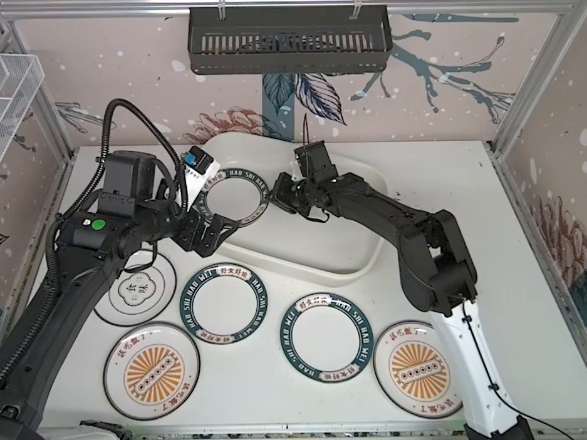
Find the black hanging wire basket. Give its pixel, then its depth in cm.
(272, 38), 108.2 cm
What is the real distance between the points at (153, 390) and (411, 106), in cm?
90.0
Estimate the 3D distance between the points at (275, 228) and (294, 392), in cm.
34.6
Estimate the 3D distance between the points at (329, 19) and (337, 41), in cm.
13.5
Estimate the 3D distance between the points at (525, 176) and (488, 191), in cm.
10.6
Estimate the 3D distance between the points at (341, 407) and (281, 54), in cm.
75.3
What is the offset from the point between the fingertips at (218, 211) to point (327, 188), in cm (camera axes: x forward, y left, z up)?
6.4, -19.6, 3.9
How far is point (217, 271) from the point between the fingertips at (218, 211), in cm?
25.3
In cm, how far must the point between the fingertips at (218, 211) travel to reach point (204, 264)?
26.9
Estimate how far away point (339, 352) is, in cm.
87.4
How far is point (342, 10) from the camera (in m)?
0.943
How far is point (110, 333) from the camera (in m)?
0.905
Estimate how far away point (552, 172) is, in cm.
107.8
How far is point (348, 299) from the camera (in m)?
0.938
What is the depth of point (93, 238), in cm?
52.8
